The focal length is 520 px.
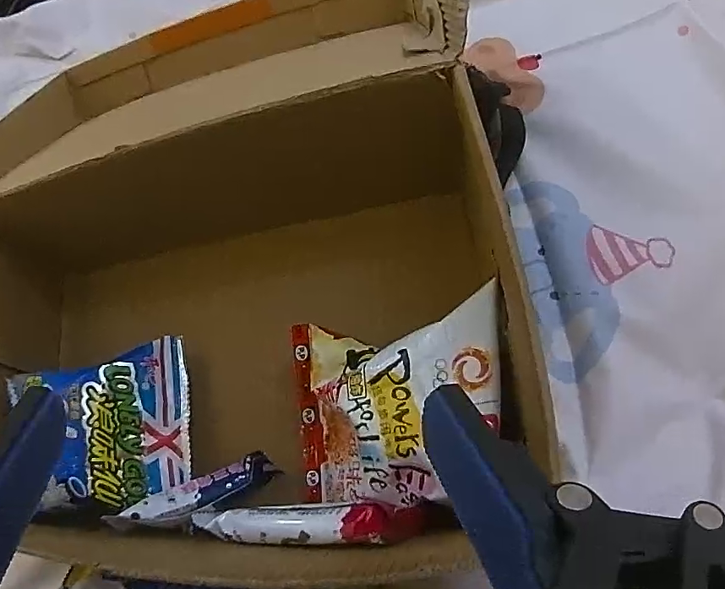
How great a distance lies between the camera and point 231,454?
0.258 metres

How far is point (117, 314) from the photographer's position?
30.4 cm

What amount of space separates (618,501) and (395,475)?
10.6 cm

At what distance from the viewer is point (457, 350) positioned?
0.203m

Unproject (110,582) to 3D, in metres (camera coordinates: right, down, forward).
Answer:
(-0.114, 0.147, 0.207)

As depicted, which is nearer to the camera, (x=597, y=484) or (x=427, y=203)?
(x=597, y=484)

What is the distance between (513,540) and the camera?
7.7 cm

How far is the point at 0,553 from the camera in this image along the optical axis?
0.215 feet

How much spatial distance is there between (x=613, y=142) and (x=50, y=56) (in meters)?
0.616

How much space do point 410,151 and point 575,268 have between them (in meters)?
0.109

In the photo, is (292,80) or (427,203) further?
(427,203)

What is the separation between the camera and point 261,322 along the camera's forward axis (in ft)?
0.933

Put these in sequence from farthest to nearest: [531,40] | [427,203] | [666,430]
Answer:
[531,40] → [427,203] → [666,430]

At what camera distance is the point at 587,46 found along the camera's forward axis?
0.330 m

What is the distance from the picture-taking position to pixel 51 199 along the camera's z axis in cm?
23.6

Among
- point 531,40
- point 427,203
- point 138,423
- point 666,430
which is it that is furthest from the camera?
point 531,40

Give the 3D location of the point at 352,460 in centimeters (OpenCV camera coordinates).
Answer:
(-0.2, 7.4, 22.7)

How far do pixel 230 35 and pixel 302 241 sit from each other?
0.178m

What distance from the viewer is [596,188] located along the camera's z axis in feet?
0.923

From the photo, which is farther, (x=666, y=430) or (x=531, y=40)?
(x=531, y=40)

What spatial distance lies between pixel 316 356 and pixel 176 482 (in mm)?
98

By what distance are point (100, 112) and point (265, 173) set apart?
8.75 inches

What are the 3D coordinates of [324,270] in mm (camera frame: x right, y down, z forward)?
(-21, -13, 288)
